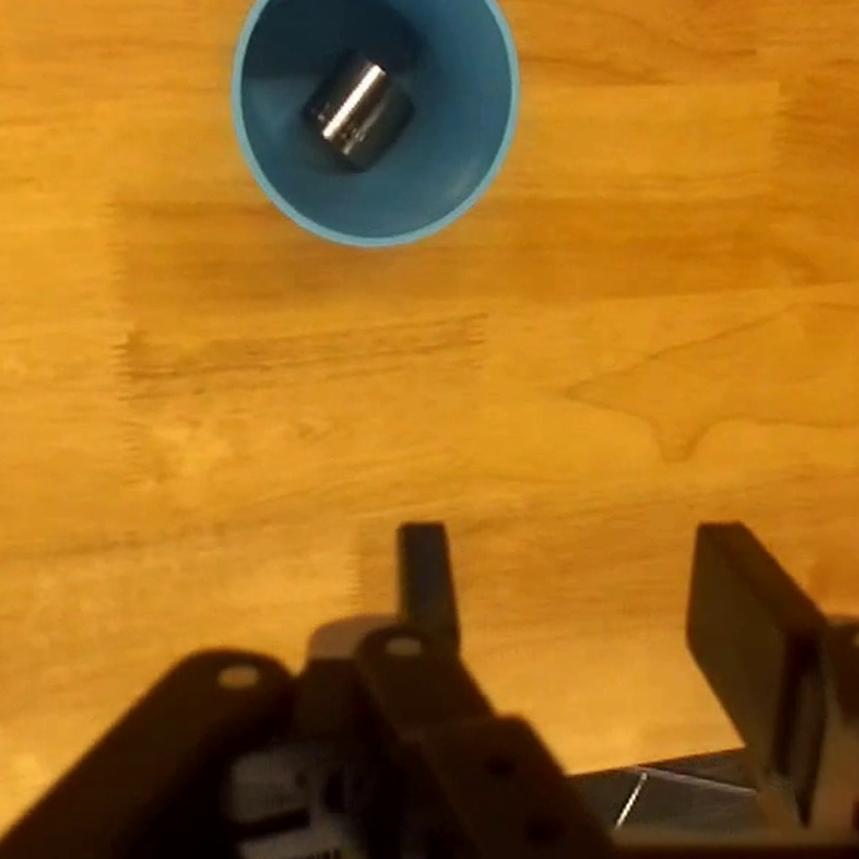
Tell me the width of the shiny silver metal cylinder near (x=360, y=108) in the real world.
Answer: 2.9 cm.
